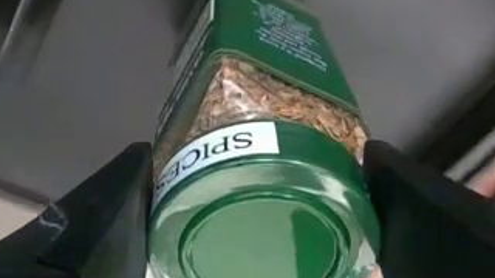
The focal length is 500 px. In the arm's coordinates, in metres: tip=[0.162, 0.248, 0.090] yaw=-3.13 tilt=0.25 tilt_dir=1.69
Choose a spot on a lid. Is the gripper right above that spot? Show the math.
Lid: pixel (263, 247)
Going straight down, the gripper lands at: (269, 168)
Gap right in the picture ≈ -0.003 m
Gap up in the picture ≈ 0.000 m
Picture right, in the arm's axes = (cos(yaw), sin(yaw)) = (cos(-3.13), sin(-3.13)) = (-1.000, -0.012)
Picture up, in the arm's axes = (-sin(yaw), cos(yaw)) = (0.012, -1.000)
Move = gap right * picture right + gap up * picture up = -0.003 * (-1.000, -0.012) + 0.000 * (0.012, -1.000) = (0.003, 0.000) m
Target = tip + move = (0.162, 0.248) + (0.003, 0.000) = (0.165, 0.248) m
Length of the move = sqrt(0.003^2 + 0.000^2) = 0.003 m
Lined up (within 0.02 m)? 0.003 < 0.02, so yes
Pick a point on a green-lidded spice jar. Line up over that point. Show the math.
Green-lidded spice jar: pixel (260, 149)
Going straight down, the gripper lands at: (269, 168)
Gap right in the picture ≈ -0.004 m
Gap up in the picture ≈ 0.018 m
Picture right, in the arm's axes = (cos(yaw), sin(yaw)) = (cos(-3.13), sin(-3.13)) = (-1.000, -0.012)
Picture up, in the arm's axes = (-sin(yaw), cos(yaw)) = (0.012, -1.000)
Move = gap right * picture right + gap up * picture up = -0.004 * (-1.000, -0.012) + 0.018 * (0.012, -1.000) = (0.004, -0.018) m
Target = tip + move = (0.162, 0.248) + (0.004, -0.018) = (0.166, 0.230) m
Length of the move = sqrt(0.004^2 + (-0.018)^2) = 0.018 m
Lined up before moving (within 0.02 m)? 0.018 < 0.02, so yes
